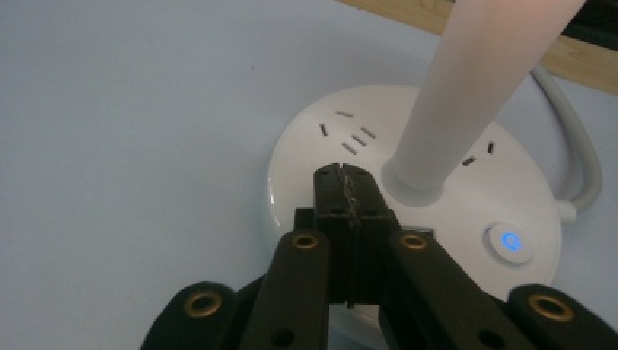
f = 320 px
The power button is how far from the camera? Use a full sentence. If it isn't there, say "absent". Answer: In camera coordinates, the power button has a depth of 0.109 m.
